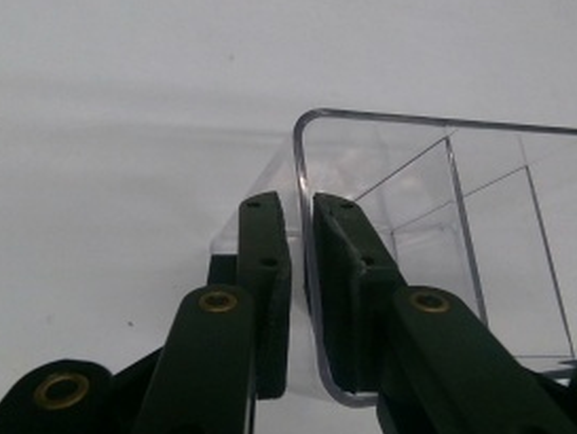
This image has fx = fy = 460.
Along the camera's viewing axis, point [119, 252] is 0.177 metres out.
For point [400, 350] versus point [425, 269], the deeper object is point [425, 269].
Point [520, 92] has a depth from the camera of 0.275 metres.
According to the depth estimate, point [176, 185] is 0.193 metres from the camera.
